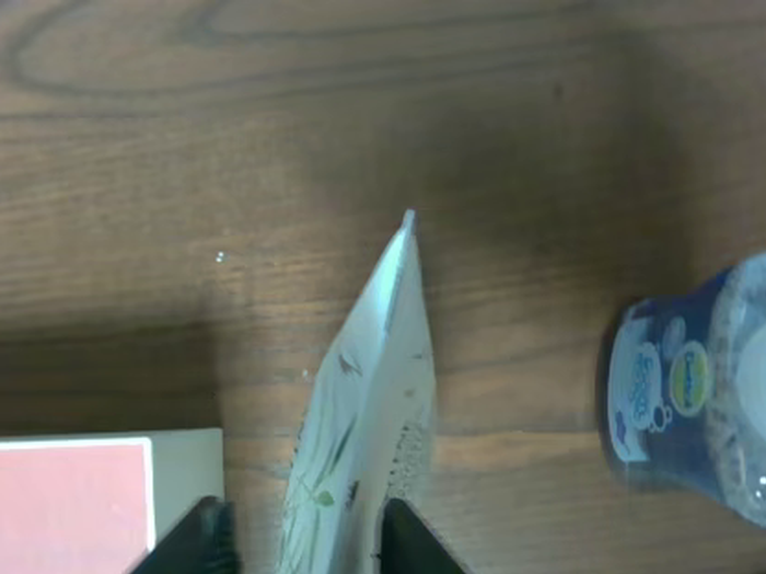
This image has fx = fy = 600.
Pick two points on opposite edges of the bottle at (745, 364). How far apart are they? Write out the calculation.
Actual size ≈ 7.5 cm
Edges: (745, 260), (745, 517)
Size in the image = 517 - 260 = 257 px
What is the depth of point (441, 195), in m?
0.289
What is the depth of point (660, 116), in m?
0.280
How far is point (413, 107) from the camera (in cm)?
29.7
